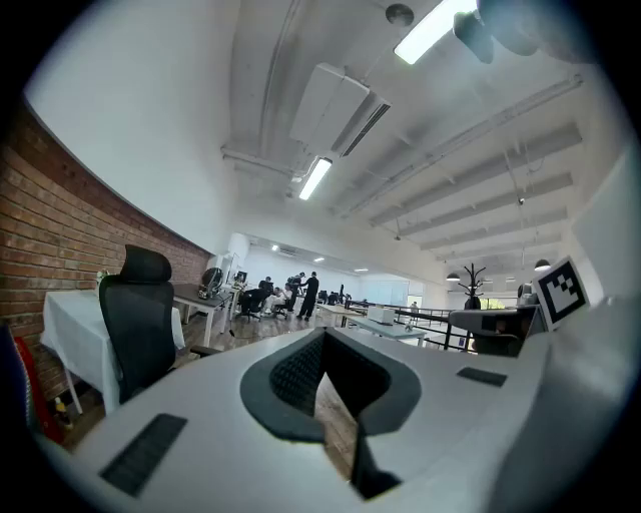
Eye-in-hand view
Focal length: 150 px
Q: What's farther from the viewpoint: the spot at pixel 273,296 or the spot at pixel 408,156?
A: The spot at pixel 273,296 is the more distant one.
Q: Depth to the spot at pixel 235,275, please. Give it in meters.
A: Roughly 4.4 m from the viewpoint.
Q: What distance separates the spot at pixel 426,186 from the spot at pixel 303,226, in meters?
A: That's roughly 2.9 m.
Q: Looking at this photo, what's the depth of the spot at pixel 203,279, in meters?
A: It's about 1.7 m away.
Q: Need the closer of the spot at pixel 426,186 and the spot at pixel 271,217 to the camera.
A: The spot at pixel 426,186 is in front.
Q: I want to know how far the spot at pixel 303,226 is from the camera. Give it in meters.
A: Roughly 3.8 m.
